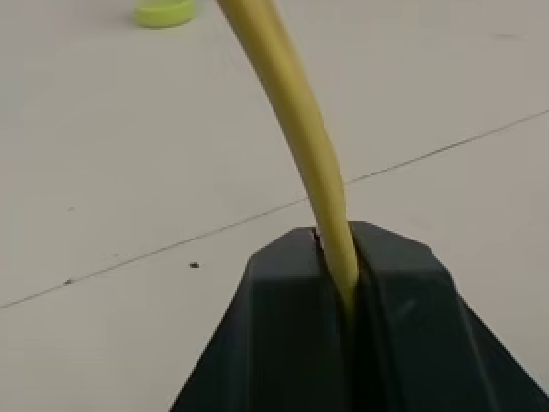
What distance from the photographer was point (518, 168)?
283mm

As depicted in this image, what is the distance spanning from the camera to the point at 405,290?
7.3cm

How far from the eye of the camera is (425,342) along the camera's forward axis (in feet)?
0.225

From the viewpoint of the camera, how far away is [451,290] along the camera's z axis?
0.074 m

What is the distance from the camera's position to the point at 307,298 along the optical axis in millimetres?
73

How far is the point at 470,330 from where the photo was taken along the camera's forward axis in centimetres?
7.1

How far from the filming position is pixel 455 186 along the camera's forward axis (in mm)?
278

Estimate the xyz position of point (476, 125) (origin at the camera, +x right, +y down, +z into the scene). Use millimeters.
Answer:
(81, -33, 312)

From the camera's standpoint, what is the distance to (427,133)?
0.311 m

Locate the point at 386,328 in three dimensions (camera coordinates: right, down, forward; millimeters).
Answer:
(10, 11, 70)

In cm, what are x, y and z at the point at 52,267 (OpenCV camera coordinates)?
(-7.7, 2.1, 26.4)

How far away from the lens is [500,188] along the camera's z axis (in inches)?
10.77
